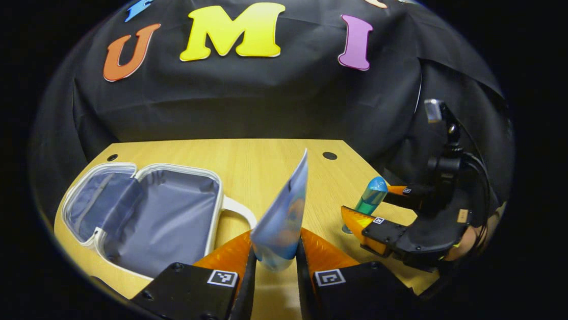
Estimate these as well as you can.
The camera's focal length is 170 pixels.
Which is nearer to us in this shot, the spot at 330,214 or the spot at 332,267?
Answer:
The spot at 332,267
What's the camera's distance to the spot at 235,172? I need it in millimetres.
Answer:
~408 millimetres
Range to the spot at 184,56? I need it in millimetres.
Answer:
~351 millimetres
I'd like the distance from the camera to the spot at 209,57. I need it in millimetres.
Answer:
~377 millimetres
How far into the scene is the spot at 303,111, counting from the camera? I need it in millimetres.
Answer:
~546 millimetres
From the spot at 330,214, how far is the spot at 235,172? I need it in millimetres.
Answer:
~260 millimetres
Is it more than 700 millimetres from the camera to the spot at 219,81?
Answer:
No
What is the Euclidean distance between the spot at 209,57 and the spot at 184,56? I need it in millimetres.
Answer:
~92 millimetres
